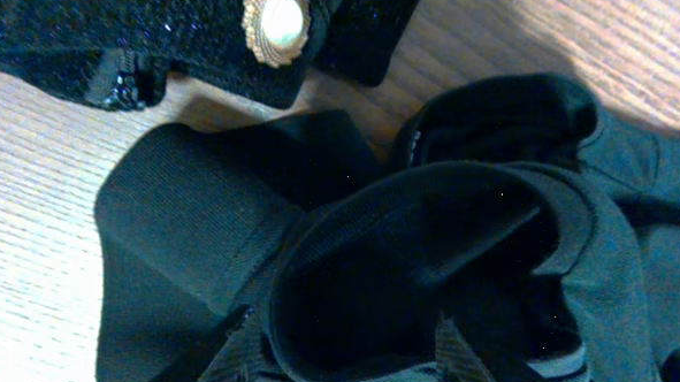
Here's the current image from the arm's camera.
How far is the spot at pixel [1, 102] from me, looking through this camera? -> 15.5 centimeters.
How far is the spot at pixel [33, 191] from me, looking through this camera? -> 16.3 centimeters.
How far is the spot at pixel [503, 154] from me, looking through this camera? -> 17.4 centimeters.
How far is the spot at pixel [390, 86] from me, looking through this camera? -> 17.1 centimeters.
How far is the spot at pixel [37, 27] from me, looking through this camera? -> 9.9 centimeters.
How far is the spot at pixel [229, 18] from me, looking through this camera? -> 9.3 centimeters.
